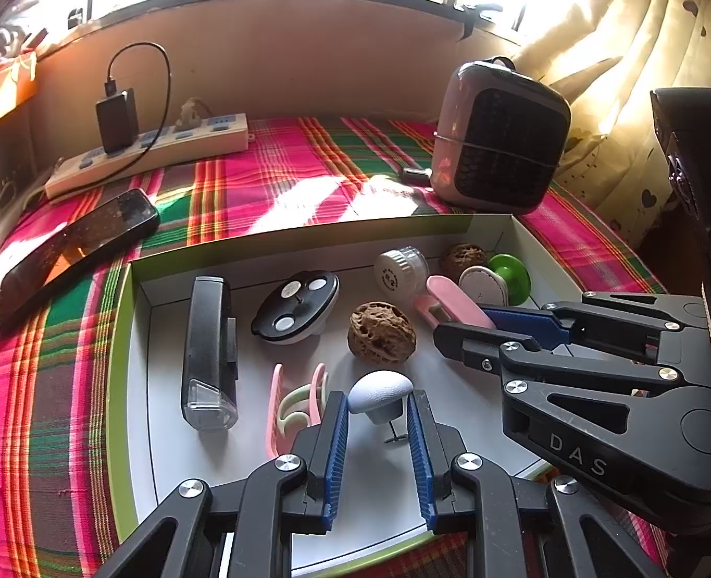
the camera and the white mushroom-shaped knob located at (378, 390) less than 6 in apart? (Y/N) Y.
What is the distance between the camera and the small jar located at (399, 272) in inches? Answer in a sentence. The camera is separated from the small jar located at (399, 272) by 6.4 in.
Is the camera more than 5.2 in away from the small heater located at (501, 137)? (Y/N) Y.
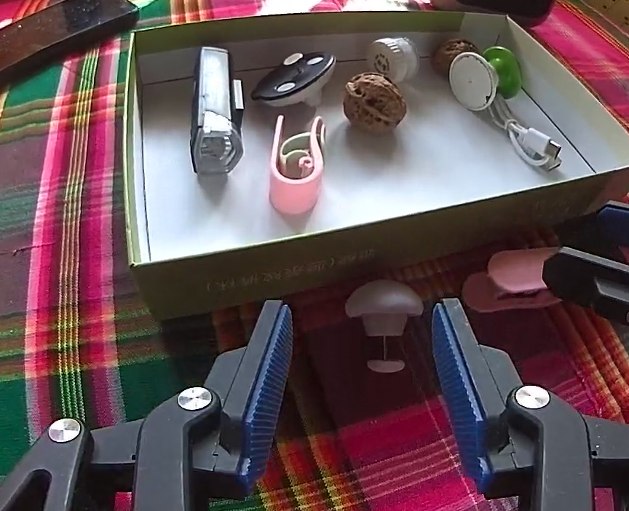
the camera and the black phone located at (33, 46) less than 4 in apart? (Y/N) N.
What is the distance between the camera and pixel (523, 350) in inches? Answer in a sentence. The camera is separated from pixel (523, 350) by 6.3 in.
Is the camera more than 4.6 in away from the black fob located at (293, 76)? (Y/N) Y.
